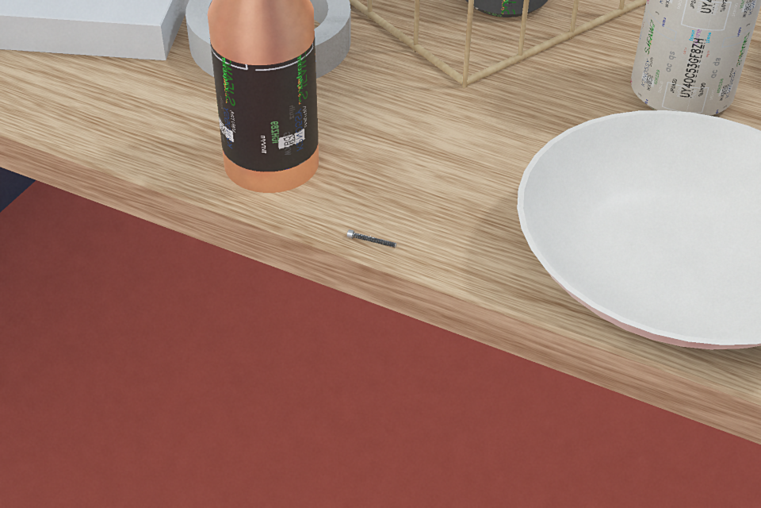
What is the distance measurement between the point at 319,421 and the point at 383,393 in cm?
9.0

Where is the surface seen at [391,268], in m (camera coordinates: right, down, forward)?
(0.005, 0.008, 0.566)

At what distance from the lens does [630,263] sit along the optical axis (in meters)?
0.57

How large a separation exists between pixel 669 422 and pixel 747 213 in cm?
81.2

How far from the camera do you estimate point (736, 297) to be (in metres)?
0.55

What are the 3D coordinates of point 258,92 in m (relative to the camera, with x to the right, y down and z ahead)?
(-0.062, -0.082, 0.561)

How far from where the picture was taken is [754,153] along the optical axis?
0.59 meters

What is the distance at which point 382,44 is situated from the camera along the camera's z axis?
0.71m

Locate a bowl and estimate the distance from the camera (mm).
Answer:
[653,224], 587 mm

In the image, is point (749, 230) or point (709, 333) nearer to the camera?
point (709, 333)

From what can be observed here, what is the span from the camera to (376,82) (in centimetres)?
68.4

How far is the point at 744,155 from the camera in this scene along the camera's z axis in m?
0.59

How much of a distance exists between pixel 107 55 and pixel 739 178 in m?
0.39

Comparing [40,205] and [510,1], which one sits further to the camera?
[40,205]

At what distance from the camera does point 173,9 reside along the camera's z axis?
707mm

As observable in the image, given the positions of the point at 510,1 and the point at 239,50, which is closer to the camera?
the point at 239,50

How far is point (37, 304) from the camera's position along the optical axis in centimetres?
148.0

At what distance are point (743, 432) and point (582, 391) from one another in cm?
86.8
